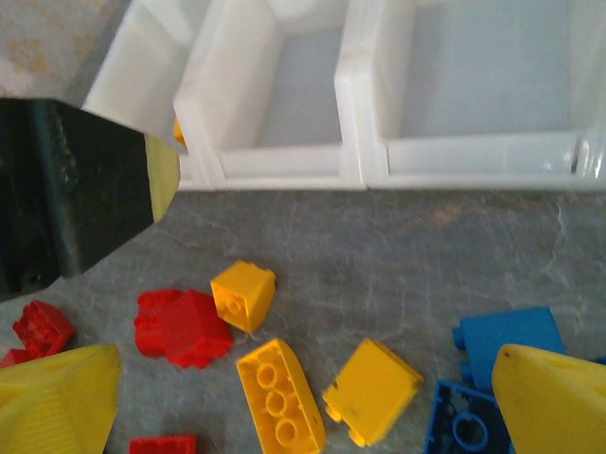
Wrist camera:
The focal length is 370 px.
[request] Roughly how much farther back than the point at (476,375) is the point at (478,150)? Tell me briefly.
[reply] Approximately 2.7 centimetres.
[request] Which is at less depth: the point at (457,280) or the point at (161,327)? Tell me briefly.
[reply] The point at (457,280) is closest.
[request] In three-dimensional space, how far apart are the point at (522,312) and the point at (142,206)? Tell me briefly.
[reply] 17.0 centimetres
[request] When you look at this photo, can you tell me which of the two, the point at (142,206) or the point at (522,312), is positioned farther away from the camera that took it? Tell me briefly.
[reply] The farther one is the point at (522,312).
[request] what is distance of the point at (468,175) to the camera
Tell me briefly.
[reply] Roughly 19.8 centimetres.
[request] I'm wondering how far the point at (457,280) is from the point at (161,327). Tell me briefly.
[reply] That's roughly 19.3 centimetres.
